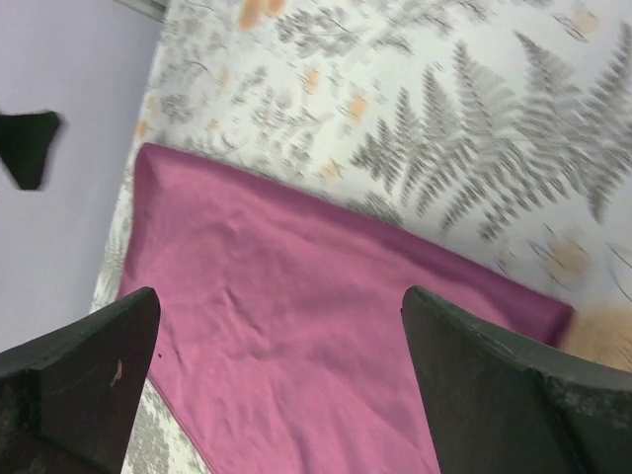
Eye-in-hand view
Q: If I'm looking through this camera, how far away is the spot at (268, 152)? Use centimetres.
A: 34.5 cm.
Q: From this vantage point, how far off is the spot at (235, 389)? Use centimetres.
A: 33.1 cm.
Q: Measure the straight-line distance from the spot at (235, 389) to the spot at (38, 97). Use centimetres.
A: 49.6 cm.
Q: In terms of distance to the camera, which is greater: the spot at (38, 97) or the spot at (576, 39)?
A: The spot at (38, 97).
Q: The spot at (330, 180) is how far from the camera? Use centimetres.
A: 28.8 cm.
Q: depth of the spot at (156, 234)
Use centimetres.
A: 48.6 cm.
